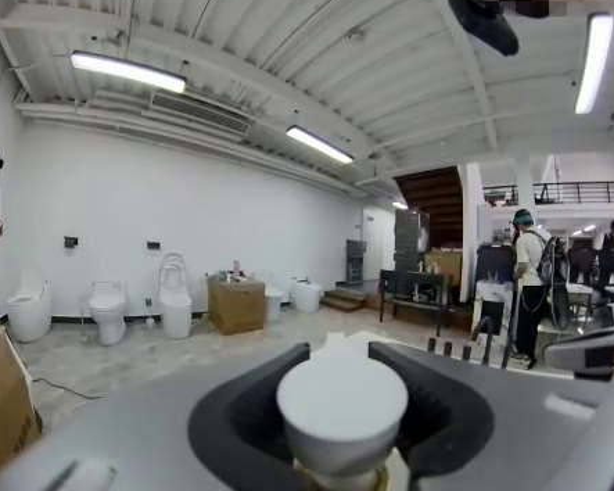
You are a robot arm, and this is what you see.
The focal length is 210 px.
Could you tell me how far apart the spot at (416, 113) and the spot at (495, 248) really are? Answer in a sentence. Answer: That's roughly 2.22 m.
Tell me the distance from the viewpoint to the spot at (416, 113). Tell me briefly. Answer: Depth: 2.06 m.
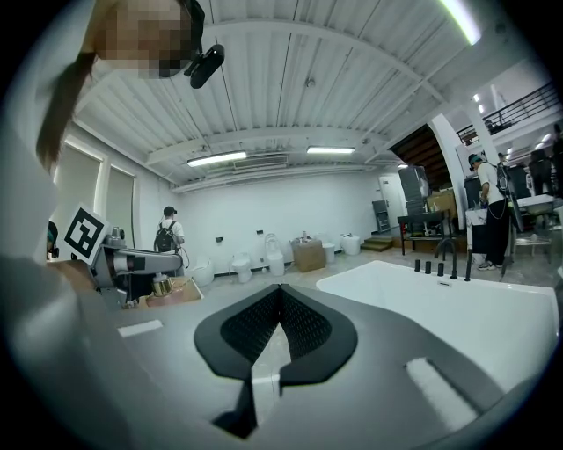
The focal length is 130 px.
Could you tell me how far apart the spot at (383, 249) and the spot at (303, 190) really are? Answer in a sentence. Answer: That's roughly 2.72 m.
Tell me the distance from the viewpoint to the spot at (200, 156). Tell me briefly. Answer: Depth: 2.40 m.
